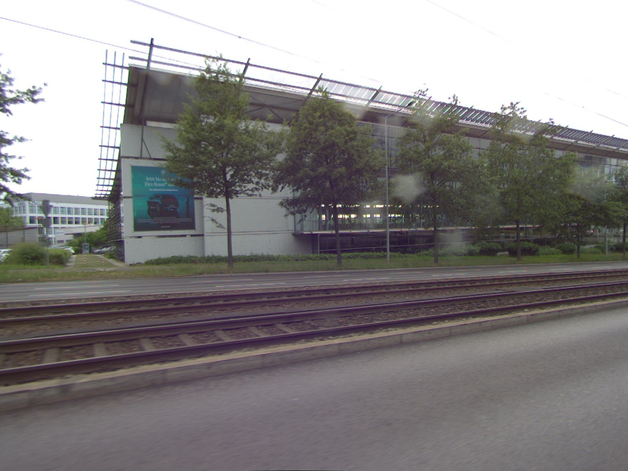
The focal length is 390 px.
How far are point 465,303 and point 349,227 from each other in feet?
118

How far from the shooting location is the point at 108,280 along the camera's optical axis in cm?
1692

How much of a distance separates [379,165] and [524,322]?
20.6 metres

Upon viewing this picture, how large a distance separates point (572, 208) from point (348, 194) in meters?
31.7

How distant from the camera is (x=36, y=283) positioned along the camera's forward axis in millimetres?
15781

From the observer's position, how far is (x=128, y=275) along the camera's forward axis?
19.5m

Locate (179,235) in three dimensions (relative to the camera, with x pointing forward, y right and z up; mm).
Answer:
(37930, -13446, -35)

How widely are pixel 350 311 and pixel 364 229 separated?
127 feet

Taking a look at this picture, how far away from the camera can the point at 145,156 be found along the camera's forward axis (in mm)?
36425

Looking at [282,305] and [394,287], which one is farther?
[394,287]

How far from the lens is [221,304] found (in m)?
9.01

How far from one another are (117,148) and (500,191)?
3865 cm

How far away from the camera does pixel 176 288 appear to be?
12605 millimetres

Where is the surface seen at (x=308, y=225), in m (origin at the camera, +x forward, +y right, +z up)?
(44.42, -0.66, 1.08)

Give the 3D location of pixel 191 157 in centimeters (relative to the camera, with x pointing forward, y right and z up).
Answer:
(2086, -669, 406)

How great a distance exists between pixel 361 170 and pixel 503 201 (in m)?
21.6

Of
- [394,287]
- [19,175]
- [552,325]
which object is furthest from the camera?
[19,175]

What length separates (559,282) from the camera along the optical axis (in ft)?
49.3

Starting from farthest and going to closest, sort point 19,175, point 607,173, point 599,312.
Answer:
point 607,173 → point 19,175 → point 599,312

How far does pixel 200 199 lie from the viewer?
128 ft

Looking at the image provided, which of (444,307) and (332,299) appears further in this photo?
(332,299)

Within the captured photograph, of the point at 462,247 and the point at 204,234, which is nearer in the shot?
the point at 204,234

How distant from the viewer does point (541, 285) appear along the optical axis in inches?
546
